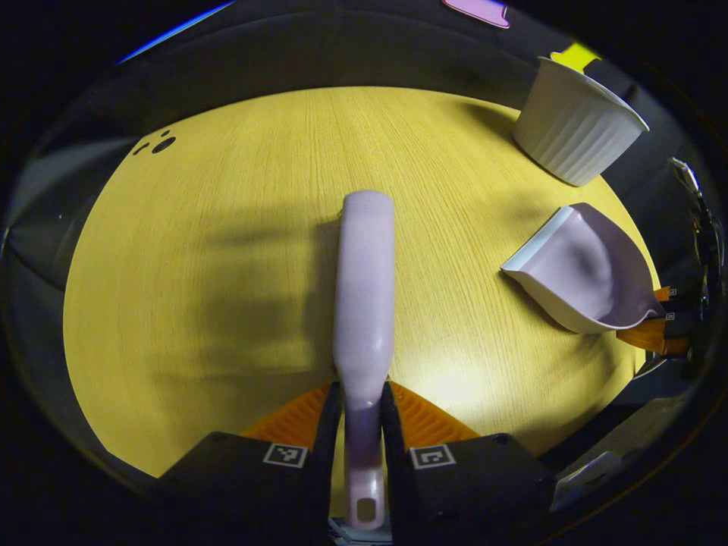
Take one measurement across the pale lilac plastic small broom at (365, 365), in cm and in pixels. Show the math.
Real size ≈ 2.6 cm
Endpoints: (334, 365), (390, 366)
Size in the image = √((390 - 334)² + (366 - 365)²) = 56 px
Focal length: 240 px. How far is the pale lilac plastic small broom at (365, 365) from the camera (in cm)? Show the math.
Depth = focal length · real size / size in the image = 240 · 2.6 / 56 = 11.1 cm
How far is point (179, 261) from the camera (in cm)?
18.6
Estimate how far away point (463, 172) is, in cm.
24.1
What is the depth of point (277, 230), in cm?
20.1
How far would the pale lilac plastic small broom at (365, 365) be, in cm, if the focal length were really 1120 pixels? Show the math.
Depth = focal length · real size / size in the image = 1120 · 2.6 / 56 = 52.0 cm
